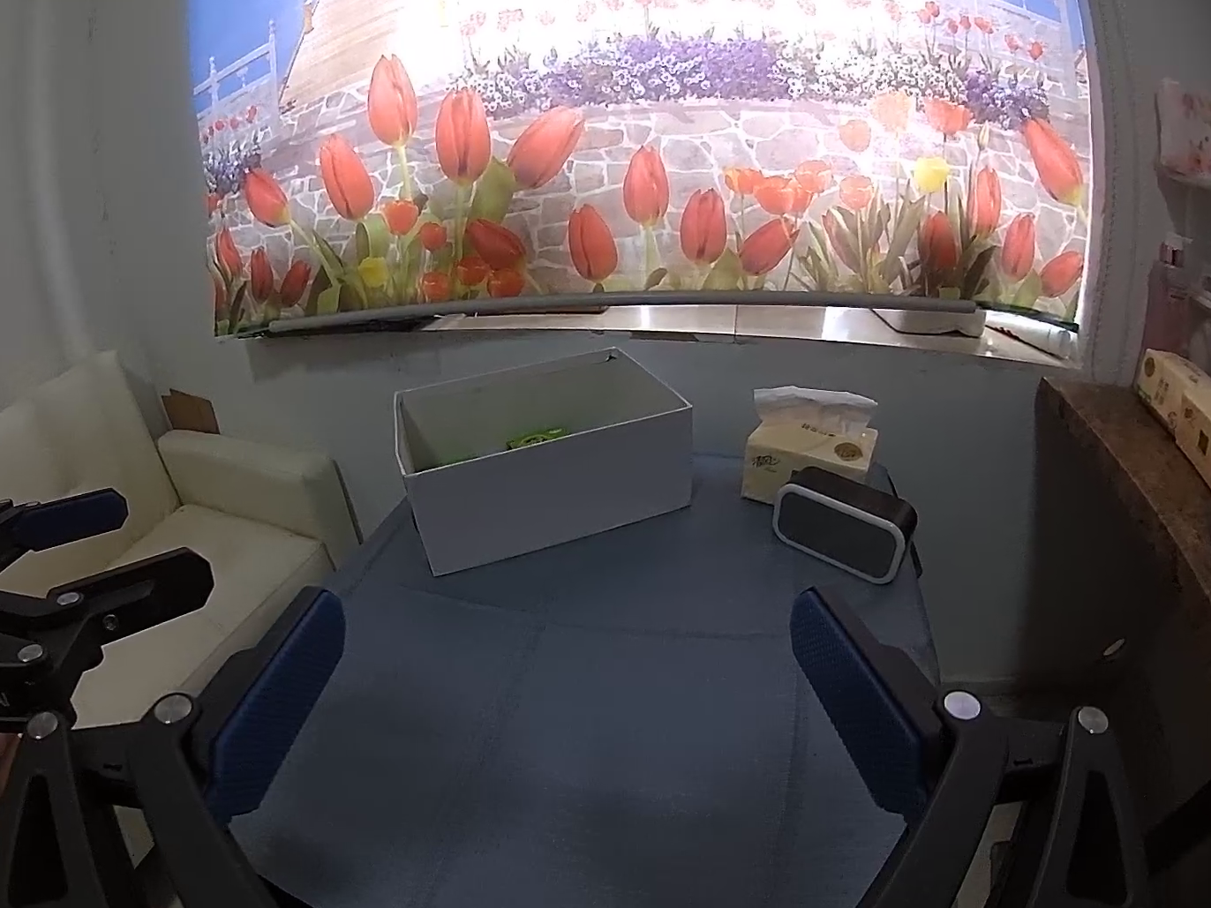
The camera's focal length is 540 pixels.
To bring the cream tissue pack to the middle of the view, should the viewport pan left or right?
Right.
Should a rope on the cream tissue pack be pulled leftwards to centre it in the frame?
Yes.
